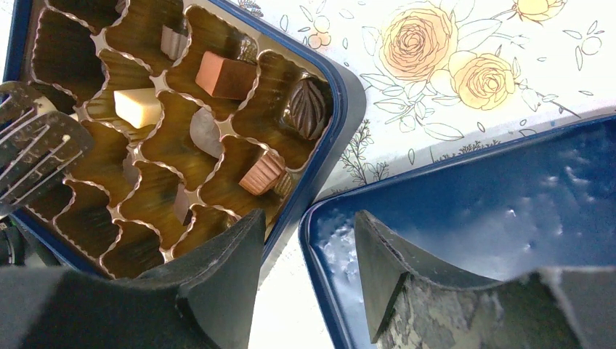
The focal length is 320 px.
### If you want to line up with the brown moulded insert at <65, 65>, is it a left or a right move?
Hmm, left.

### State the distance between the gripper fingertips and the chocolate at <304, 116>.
I'd put it at 5.4 centimeters.

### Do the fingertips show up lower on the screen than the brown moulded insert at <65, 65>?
Yes.

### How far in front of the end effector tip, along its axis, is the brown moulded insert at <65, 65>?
Approximately 8.8 centimeters.

